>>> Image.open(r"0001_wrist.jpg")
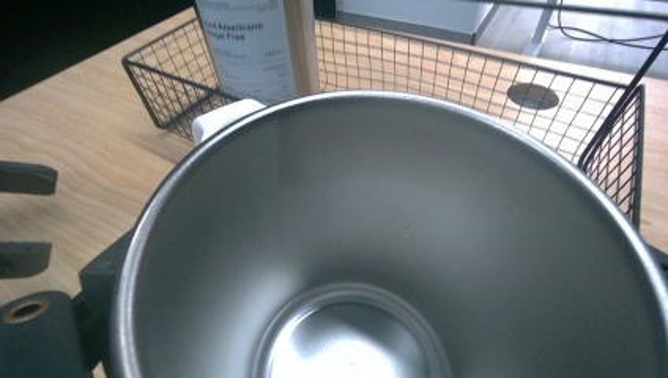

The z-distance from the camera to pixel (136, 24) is 96.5 centimeters.
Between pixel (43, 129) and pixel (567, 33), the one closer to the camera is pixel (43, 129).
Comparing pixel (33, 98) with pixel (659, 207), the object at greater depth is pixel (33, 98).
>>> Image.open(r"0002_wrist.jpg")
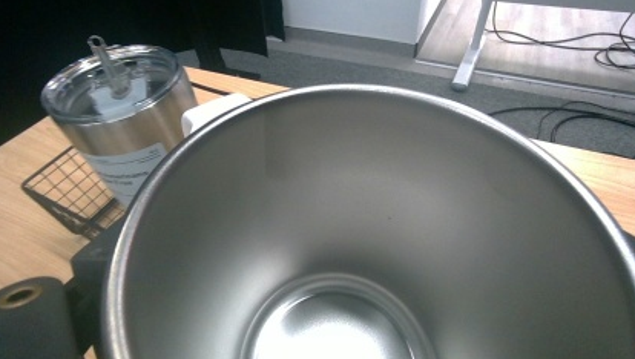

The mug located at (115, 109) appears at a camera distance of 19.5 centimeters.
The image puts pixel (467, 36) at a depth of 179.7 centimeters.
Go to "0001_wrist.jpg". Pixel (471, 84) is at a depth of 36.8 centimeters.
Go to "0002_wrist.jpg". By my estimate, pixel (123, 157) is 21.2 centimeters from the camera.
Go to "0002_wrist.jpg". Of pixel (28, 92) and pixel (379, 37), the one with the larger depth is pixel (379, 37).
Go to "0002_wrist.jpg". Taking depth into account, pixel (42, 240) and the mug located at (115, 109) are 24.3 centimeters apart.
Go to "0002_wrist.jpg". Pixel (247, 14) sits 132.9 centimeters from the camera.
